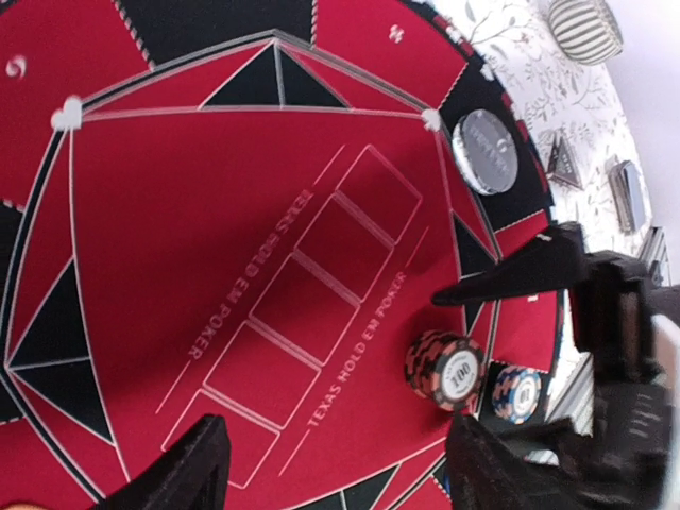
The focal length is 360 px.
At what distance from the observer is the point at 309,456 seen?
16.2cm

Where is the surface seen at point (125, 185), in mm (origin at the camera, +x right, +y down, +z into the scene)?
(-90, -28, 134)

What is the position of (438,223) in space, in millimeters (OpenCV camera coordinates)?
(60, -16, 210)

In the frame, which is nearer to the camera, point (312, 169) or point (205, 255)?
point (205, 255)

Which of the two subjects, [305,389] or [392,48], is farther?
[392,48]

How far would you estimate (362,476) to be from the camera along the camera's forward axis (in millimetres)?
175

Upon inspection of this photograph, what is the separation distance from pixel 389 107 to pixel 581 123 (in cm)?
29.8

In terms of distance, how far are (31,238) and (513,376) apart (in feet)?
0.916

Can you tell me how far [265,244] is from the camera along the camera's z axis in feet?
0.530

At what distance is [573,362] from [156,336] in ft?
1.144

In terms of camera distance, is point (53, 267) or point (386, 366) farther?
point (386, 366)

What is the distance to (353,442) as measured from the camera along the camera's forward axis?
0.174m

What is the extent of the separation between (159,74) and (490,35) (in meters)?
0.279

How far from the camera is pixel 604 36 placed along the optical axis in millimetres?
285

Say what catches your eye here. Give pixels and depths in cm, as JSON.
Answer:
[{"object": "ribbed grey cup", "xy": [585, 29], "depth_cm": 29.4}, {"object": "triangle marker", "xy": [563, 165], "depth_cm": 28.4}, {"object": "grey disc", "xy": [483, 152], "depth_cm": 22.8}, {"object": "blue-and-tan chip", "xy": [519, 393], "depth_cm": 21.0}]

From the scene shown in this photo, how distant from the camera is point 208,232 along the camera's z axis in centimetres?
15.0

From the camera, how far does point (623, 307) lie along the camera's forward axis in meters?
0.119

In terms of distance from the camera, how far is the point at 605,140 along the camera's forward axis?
1.233ft
